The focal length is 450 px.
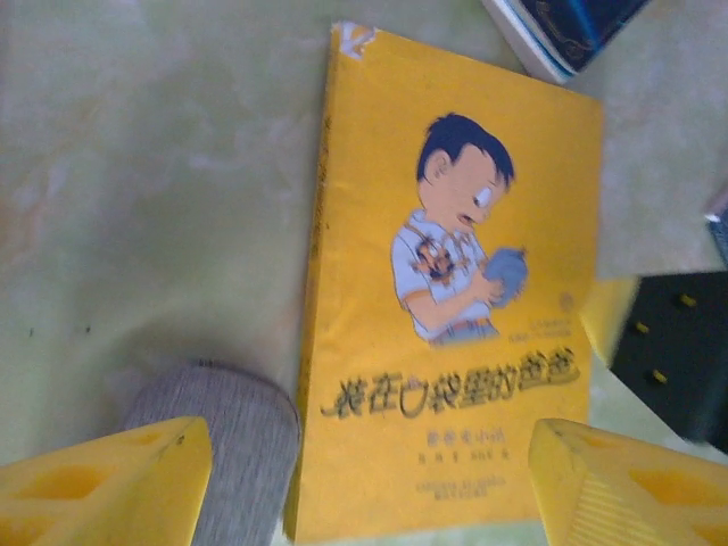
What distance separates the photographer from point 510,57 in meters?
0.225

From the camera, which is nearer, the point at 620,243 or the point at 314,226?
the point at 314,226

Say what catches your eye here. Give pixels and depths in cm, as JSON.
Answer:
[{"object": "rounded grey fabric pouch", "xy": [222, 444], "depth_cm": 14.2}]

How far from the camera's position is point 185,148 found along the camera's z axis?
0.557 feet

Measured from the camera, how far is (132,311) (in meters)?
0.163

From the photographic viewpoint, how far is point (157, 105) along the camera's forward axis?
166 mm

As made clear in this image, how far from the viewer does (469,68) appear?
20.1cm

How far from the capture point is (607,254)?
25.0 cm

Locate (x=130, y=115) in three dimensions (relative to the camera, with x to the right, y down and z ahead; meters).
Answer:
(-0.086, -0.058, 0.163)

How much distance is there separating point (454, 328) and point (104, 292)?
140 millimetres

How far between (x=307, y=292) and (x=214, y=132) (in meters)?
0.073

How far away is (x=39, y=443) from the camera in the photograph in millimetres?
153

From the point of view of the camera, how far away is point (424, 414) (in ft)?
0.635

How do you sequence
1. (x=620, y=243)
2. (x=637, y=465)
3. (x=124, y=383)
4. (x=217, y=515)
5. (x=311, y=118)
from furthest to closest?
(x=620, y=243) > (x=311, y=118) > (x=124, y=383) > (x=217, y=515) > (x=637, y=465)

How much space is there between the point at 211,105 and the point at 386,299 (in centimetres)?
10.4

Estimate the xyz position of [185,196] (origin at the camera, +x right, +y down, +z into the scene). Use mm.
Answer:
(-68, -29, 170)

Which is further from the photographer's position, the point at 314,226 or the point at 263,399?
the point at 314,226

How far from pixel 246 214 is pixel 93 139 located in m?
0.059
